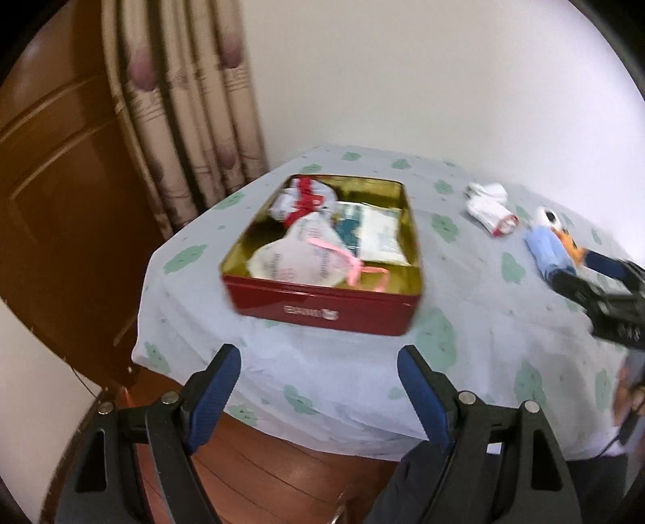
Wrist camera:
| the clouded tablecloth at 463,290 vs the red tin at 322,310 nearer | The red tin. |
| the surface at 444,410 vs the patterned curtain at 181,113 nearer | The surface at 444,410. |
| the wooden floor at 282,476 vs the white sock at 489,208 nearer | The white sock. |
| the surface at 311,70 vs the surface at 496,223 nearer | The surface at 496,223. |
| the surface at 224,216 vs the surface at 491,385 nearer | The surface at 491,385. |
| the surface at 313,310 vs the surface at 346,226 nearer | The surface at 313,310. |
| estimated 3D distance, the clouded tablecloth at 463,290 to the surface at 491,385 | 5 in. |
